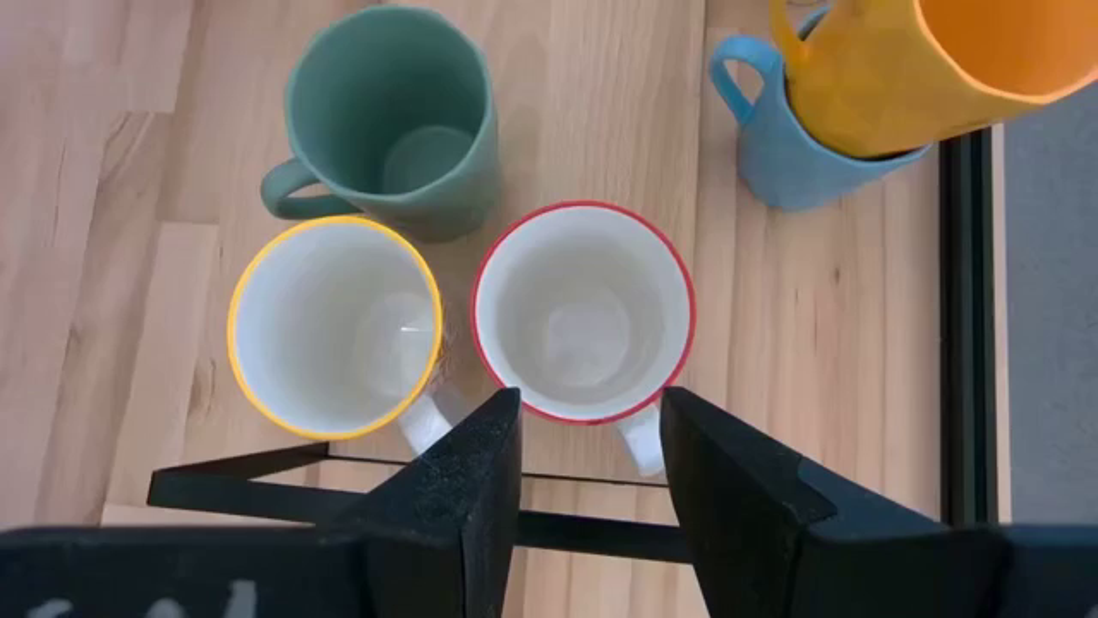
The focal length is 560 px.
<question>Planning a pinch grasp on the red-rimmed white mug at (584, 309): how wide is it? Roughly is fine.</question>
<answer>Around 0.08 metres.</answer>
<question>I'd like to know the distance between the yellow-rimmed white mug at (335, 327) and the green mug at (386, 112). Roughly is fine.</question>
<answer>Around 0.12 metres.</answer>
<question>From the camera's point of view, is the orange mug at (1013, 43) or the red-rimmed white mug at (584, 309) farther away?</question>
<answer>The red-rimmed white mug.</answer>
